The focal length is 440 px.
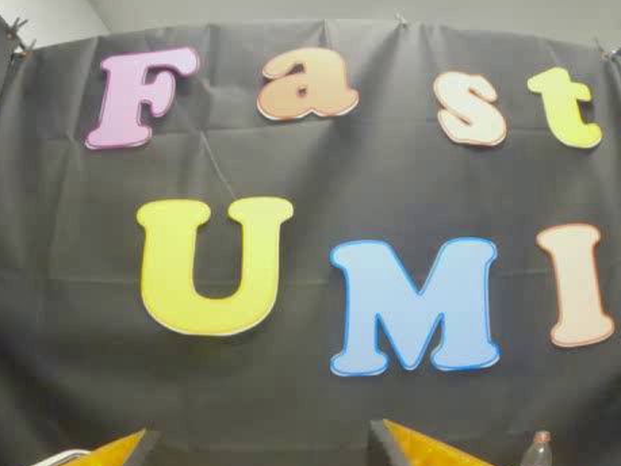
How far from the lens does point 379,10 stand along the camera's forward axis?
2720mm

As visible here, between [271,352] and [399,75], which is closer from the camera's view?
[271,352]

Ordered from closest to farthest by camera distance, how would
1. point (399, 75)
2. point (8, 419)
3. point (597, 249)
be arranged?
point (8, 419) < point (597, 249) < point (399, 75)

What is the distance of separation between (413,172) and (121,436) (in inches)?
39.89

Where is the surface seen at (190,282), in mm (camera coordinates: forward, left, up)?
(941, 270, -127)

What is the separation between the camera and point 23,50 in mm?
1245

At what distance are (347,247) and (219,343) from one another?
0.378 metres

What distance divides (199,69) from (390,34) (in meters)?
0.607

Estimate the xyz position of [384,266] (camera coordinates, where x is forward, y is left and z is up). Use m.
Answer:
(0.975, -0.171, -0.085)

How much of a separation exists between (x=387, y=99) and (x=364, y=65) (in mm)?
153

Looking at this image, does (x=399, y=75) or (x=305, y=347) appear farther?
(x=399, y=75)

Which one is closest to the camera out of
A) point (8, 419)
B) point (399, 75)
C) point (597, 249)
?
point (8, 419)

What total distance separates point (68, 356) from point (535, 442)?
1.060 m

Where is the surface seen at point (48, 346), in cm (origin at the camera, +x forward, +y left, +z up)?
(86.9, 62.4, -31.2)

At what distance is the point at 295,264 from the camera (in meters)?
0.972

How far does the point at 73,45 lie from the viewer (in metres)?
1.243

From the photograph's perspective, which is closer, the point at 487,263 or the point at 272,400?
the point at 272,400

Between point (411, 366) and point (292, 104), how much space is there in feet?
2.611

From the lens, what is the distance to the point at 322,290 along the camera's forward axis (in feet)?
3.135

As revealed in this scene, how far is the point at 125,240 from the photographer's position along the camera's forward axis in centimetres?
96.9

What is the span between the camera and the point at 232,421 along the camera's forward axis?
0.863 metres

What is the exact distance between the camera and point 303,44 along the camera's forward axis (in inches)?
47.73

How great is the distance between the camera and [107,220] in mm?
987
